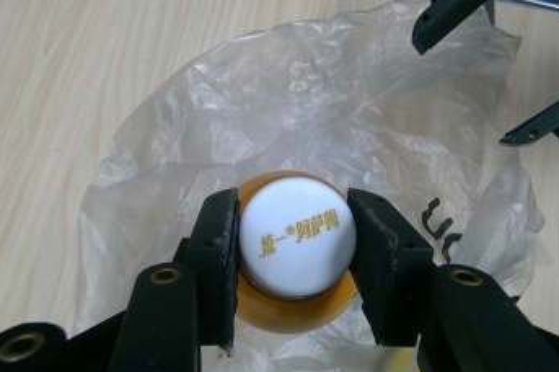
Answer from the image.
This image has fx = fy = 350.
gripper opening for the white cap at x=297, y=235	30 mm
